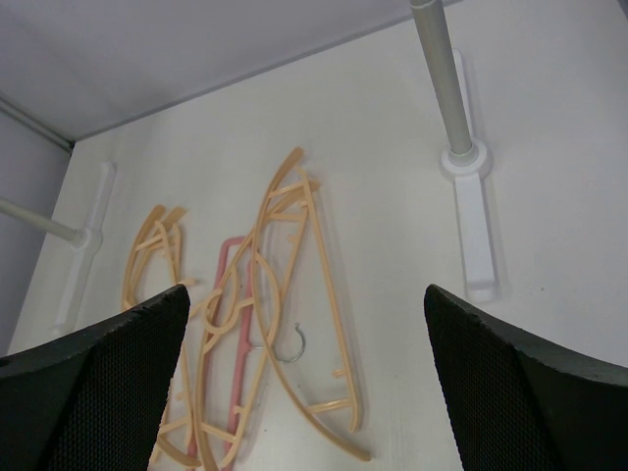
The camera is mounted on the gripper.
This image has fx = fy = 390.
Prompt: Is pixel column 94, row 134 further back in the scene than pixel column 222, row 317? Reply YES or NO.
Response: YES

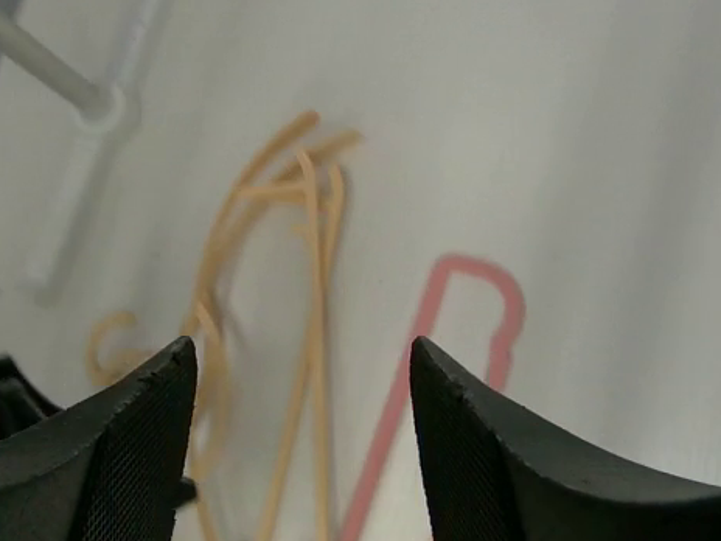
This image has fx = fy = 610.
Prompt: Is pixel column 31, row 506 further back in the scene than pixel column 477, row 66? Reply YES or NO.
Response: NO

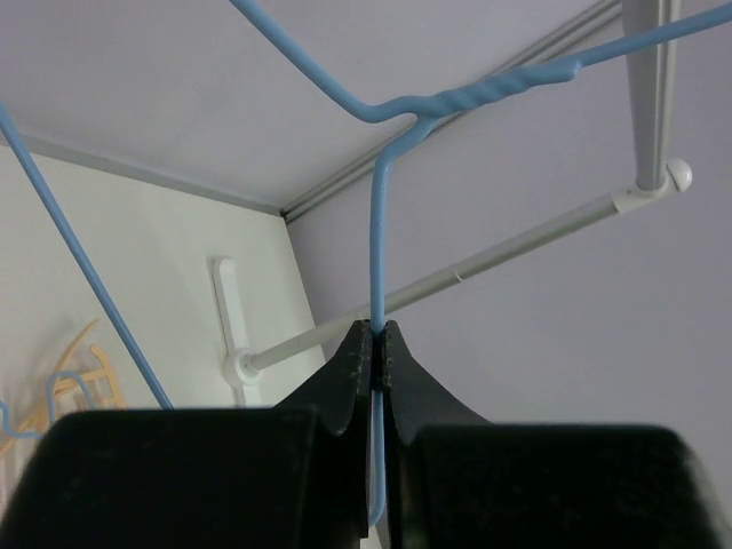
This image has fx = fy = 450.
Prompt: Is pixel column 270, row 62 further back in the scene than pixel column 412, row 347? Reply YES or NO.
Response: NO

